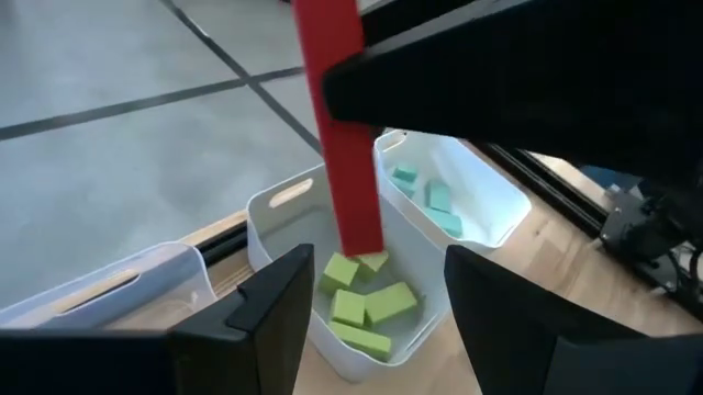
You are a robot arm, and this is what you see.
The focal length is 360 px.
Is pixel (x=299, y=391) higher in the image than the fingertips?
no
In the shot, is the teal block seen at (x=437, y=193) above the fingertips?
yes
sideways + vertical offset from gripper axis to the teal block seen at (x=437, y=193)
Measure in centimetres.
right 11.2 cm, down 11.4 cm
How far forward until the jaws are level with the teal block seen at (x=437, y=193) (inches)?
15.8 in
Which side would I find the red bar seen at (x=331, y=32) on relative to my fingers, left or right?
left
